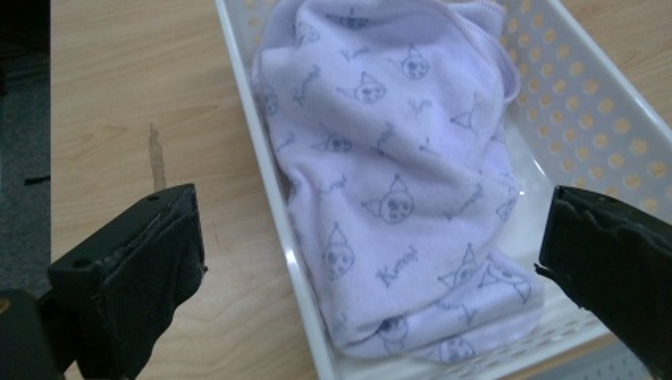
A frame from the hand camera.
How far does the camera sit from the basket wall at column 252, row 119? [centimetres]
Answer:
Close to 17.5 centimetres.
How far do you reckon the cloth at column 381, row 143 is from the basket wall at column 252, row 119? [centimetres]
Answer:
~7.1 centimetres
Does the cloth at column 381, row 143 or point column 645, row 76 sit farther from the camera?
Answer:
Point column 645, row 76, I'd say.
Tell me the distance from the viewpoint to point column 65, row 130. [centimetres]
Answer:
It's about 26.2 centimetres away.
